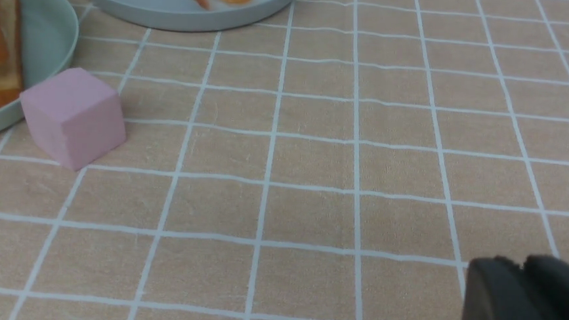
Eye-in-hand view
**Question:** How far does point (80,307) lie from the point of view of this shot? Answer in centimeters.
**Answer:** It's about 25.5 centimeters away.

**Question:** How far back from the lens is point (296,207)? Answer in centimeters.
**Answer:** I'd say 30.4 centimeters.

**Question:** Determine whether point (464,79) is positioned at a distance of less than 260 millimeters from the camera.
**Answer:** No

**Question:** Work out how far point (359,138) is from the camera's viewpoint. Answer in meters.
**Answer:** 0.346 meters or so.

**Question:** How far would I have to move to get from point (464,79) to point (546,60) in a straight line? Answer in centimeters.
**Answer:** They're about 6.8 centimeters apart.

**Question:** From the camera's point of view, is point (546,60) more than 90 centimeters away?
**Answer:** No

